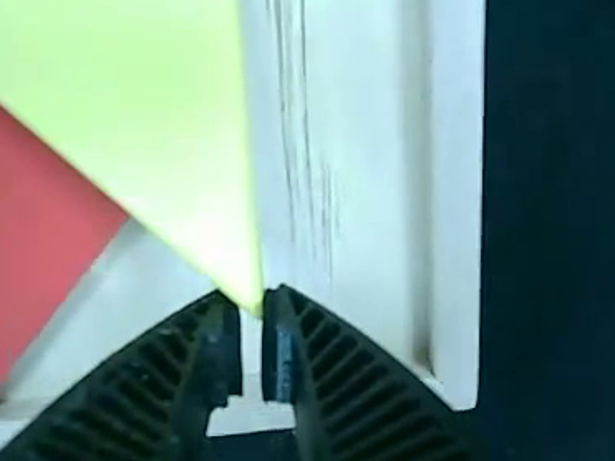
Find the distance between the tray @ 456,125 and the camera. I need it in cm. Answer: ~15.8 cm
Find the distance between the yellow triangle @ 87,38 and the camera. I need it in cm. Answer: ~13.2 cm
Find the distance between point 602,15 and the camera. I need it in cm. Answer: ~15.3 cm
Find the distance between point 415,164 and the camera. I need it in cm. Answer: ~16.2 cm
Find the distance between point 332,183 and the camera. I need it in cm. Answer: ~16.0 cm
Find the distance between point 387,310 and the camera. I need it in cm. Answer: ~17.6 cm
